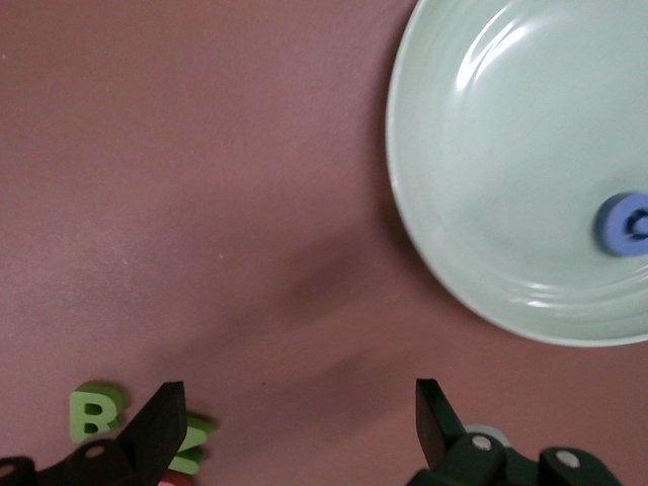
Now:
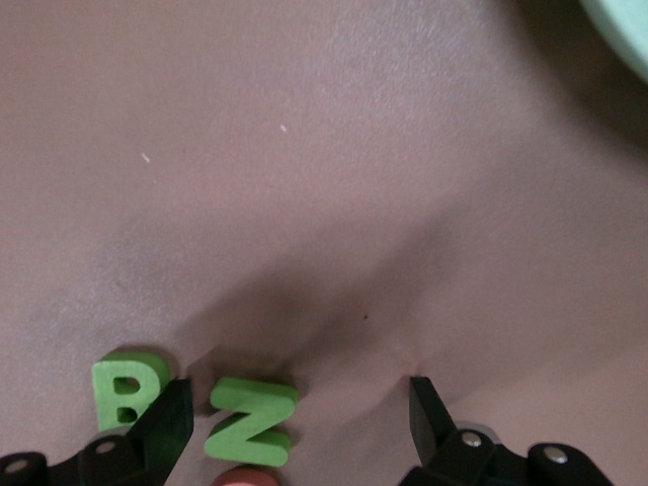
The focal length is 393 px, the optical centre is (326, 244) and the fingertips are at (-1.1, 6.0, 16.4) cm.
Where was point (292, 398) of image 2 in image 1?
[206, 429]
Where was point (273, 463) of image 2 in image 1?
[188, 471]
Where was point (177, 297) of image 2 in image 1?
[134, 351]
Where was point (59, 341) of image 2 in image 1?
[47, 373]
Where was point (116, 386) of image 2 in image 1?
[86, 409]
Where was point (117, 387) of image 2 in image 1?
[87, 409]
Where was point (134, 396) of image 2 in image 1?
[97, 417]
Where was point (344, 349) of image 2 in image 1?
[247, 401]
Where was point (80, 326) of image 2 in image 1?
[64, 364]
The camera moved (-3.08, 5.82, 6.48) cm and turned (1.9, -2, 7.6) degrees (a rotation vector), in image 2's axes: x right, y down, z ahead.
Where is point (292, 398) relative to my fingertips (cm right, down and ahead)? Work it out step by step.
Match in image 1: (206, 429)
Lens distortion: small
Corrected for the turn = (206, 429) rotated by (-1.9, 2, -7.6) degrees = (245, 457)
Disparity in y = 457 - 398 = 59 px
Pixels from centre = 457 - 244 = 213 px
Depth = (focal length * move down - pixels from centre * move ahead) / disparity = (393 * 5.82 - 213 * 6.48) / 59 = (2287.26 - 1380.24) / 59 = 907.02 / 59 = 15.4 cm
Right of the camera = (x - centre x) * depth / focal length = (292 - 326) * 15.4 / 393 = -1.3 cm
Down from the camera = (y - centre y) * depth / focal length = (398 - 244) * 15.4 / 393 = 6.0 cm
Offset = (right, down, depth) - fingertips = (-1.3, 6.0, 15.4) - (-1.1, 6.0, 16.4) = (-0.2, 0.0, -1.0) cm
Would closing now pinch that exact spot? yes
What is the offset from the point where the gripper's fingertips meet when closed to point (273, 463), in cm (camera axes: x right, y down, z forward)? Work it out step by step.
Match in image 1: (188, 471)
Lens distortion: small
Corrected for the turn = (188, 471) rotated by (-1.9, 2, -7.6) degrees = (233, 502)
Disparity in x = 233 - 273 = -40 px
Pixels from centre = 233 - 326 = -93 px
Depth = (focal length * move right - pixels from centre * move ahead) / disparity = (393 * (-3.08) - (-93) * 6.48) / (-40) = (-1210.44 - (-602.64)) / (-40) = -607.8 / (-40) = 15.2 cm
Right of the camera = (x - centre x) * depth / focal length = (273 - 326) * 15.2 / 393 = -2.0 cm
Down from the camera = (y - centre y) * depth / focal length = (463 - 244) * 15.2 / 393 = 8.5 cm
Offset = (right, down, depth) - fingertips = (-2.0, 8.5, 15.2) - (-1.1, 6.0, 16.4) = (-0.9, 2.5, -1.2) cm
Would closing now pinch that exact spot? no
